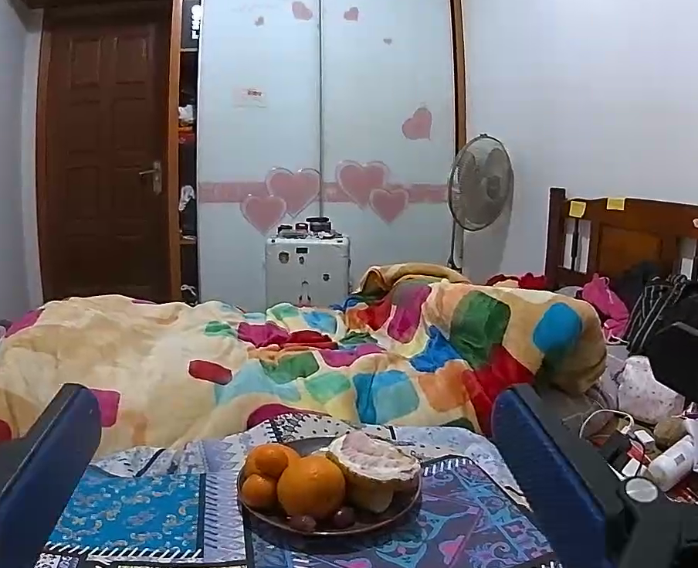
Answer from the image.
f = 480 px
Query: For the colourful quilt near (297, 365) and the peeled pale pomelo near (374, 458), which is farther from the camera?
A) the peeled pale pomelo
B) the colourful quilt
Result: B
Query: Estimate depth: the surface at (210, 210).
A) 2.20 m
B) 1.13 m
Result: A
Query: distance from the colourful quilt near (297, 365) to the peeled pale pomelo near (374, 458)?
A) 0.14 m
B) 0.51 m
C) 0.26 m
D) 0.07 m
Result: B
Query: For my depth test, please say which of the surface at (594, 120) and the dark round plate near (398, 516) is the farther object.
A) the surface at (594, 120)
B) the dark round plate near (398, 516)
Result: A
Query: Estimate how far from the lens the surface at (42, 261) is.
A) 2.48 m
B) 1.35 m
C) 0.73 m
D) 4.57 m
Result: A
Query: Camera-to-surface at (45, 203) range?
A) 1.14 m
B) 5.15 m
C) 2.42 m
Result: C
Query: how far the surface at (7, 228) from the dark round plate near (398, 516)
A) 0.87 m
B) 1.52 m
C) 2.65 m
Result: C
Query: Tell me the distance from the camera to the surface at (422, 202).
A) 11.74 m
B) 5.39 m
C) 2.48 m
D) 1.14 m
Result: C
